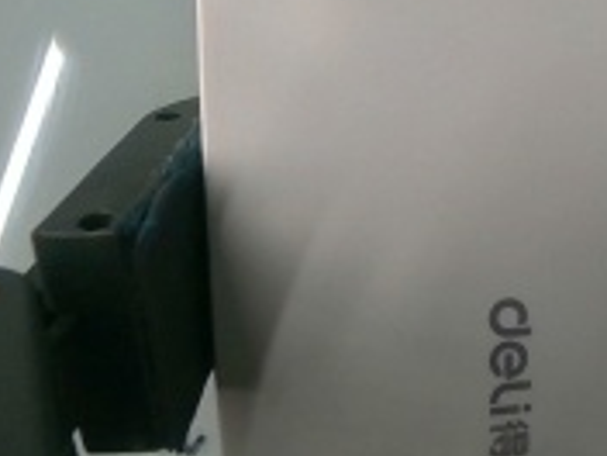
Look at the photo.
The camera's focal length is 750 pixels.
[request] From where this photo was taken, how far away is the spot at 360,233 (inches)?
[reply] 3.3
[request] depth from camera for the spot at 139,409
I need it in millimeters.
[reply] 78
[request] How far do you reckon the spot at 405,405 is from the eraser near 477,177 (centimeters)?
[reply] 2.7
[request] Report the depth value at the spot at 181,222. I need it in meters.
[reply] 0.082
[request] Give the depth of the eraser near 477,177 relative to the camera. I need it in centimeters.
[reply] 8.2
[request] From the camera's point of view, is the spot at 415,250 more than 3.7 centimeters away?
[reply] yes
